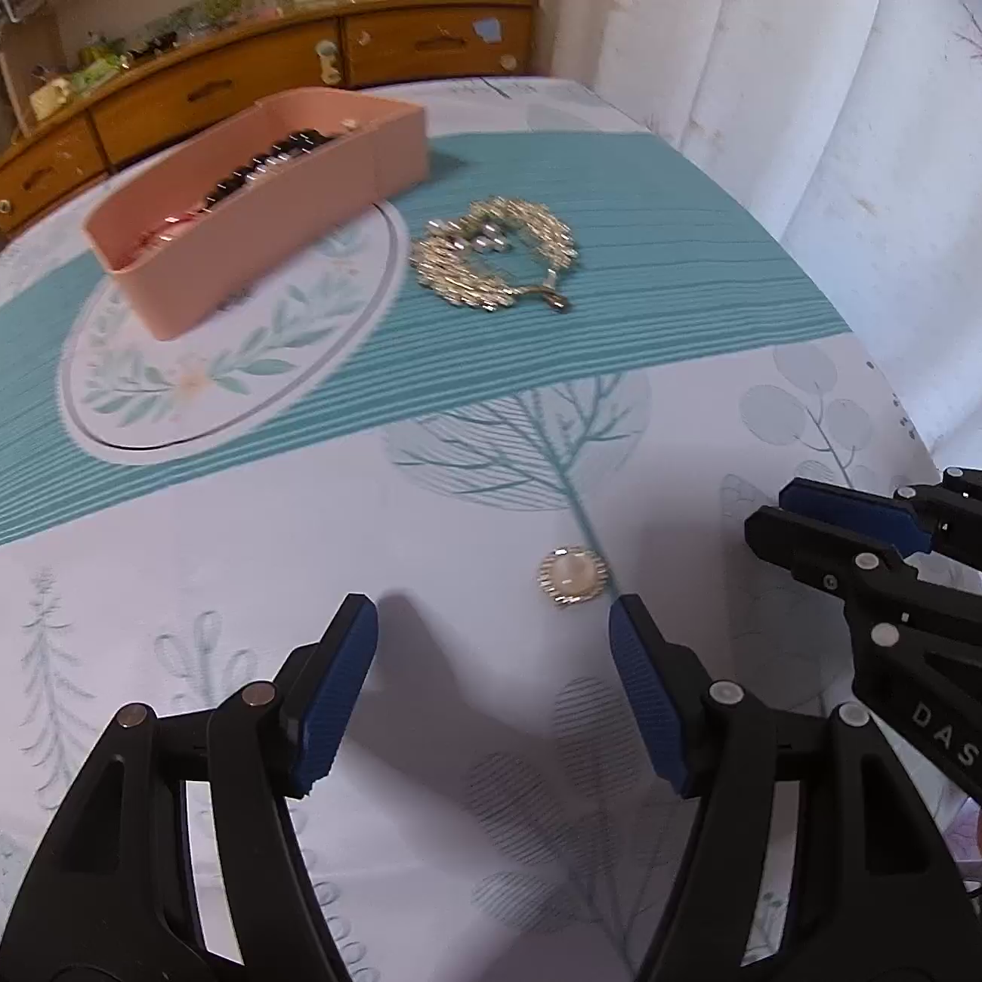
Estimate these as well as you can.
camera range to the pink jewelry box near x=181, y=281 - 0.154 m
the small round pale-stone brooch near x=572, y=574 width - 0.022 m
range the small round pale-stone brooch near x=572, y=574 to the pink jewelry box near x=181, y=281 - 0.195 m
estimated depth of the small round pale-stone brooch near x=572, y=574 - 0.136 m
